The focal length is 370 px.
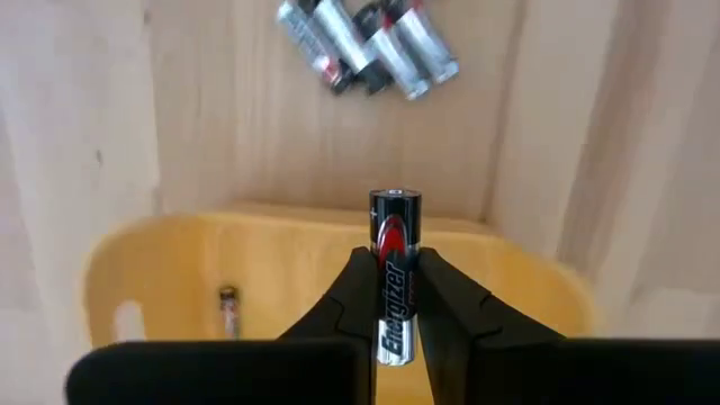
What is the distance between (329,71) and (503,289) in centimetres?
15.9

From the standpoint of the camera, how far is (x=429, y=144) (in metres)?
0.20

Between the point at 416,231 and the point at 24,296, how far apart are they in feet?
0.94

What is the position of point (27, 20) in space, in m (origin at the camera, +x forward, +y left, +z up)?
(0.192, 0.178, 0.099)

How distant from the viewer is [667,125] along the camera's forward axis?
0.611 ft

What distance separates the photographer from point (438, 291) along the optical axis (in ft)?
0.25

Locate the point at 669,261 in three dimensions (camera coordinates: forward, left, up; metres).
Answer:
(0.206, -0.176, -0.032)

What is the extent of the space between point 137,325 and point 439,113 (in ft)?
0.77

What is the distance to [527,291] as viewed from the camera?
21.7cm

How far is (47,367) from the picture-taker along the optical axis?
0.26m

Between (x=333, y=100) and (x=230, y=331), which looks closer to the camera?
(x=333, y=100)

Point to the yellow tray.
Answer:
[170,270]

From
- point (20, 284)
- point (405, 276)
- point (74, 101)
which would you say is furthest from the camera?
point (20, 284)

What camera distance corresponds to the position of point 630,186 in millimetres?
196

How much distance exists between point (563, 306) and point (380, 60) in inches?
6.97

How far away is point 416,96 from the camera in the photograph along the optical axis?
0.19 meters

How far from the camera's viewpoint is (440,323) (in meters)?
0.07

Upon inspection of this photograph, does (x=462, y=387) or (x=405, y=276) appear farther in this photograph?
(x=405, y=276)
